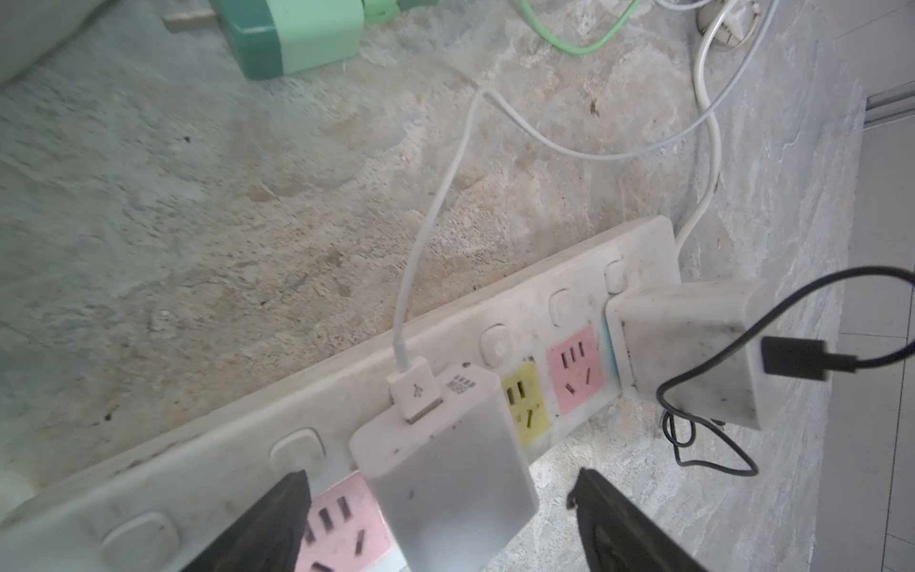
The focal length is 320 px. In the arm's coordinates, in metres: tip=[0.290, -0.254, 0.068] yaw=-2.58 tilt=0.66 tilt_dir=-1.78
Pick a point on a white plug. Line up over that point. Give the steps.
White plug: at (446, 470)
Spot straight below the gripper: (444, 480)
Offset right in the picture ≈ -0.001 m
Offset up in the picture ≈ 0.004 m
Picture right, in the arm's axes = (cos(yaw), sin(yaw)) = (cos(-2.58), sin(-2.58)) = (-0.846, -0.533)
Picture up, in the arm's axes = (-sin(yaw), cos(yaw)) = (0.533, -0.846)
Move = offset right · picture right + offset up · picture up = -0.001 · (-0.846, -0.533) + 0.004 · (0.533, -0.846) = (0.003, -0.003) m
Goal = tip + move = (0.290, -0.254) + (0.003, -0.003) = (0.293, -0.257) m
Distance to move = √(0.003² + (-0.003)²) = 0.004 m
Lined up to begin with (within 0.02 m)? 0.004 < 0.02, so yes
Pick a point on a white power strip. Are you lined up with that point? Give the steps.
White power strip: at (520, 296)
Spot straight below the gripper: (444, 480)
Offset right in the picture ≈ 0.050 m
Offset up in the picture ≈ 0.051 m
Picture right, in the arm's axes = (cos(yaw), sin(yaw)) = (cos(-2.58), sin(-2.58)) = (-0.846, -0.533)
Picture up, in the arm's axes = (-sin(yaw), cos(yaw)) = (0.533, -0.846)
Move = offset right · picture right + offset up · picture up = 0.050 · (-0.846, -0.533) + 0.051 · (0.533, -0.846) = (-0.015, -0.070) m
Goal = tip + move = (0.290, -0.254) + (-0.015, -0.070) = (0.275, -0.324) m
Distance to move = √((-0.015)² + (-0.070)²) = 0.072 m
Lined up (within 0.02 m)? 0.072 ≥ 0.02, so no
